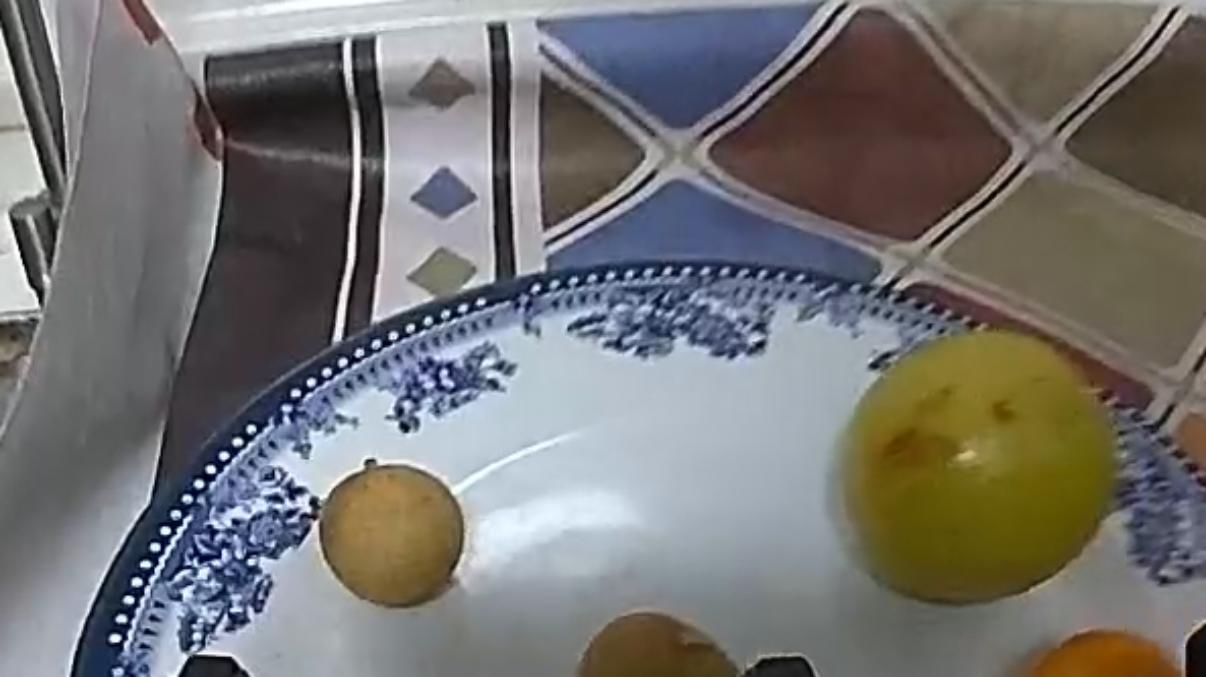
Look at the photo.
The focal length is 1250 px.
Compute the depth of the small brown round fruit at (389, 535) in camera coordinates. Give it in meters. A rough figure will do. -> 0.22 m or so.
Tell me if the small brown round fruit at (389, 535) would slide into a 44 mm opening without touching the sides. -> Yes.
